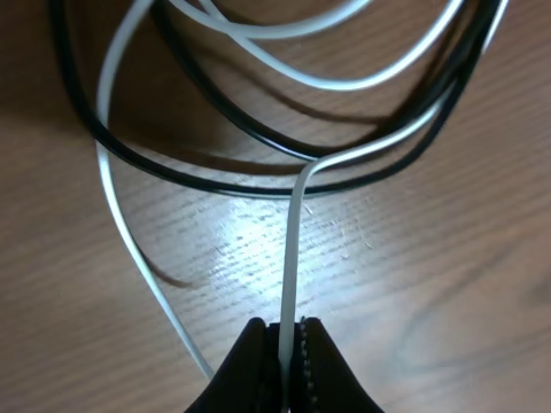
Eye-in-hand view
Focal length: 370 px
**Could you estimate how far the spot at pixel x=354, y=248 is from the camera? (Unit: metres) Round it. Number only.**
0.16

**How far is the spot at pixel x=105, y=46 from me, looking through this camera? (Unit: metres) Round it. Number only.**
0.11

**Estimate the real-world distance between the spot at pixel x=517, y=383 and the spot at pixel x=147, y=234. (Unit: metres) Round it. Number only.**
0.25

**checking depth order, the spot at pixel x=10, y=394 or the spot at pixel x=229, y=114 nearer the camera?**
spot at pixel x=229, y=114

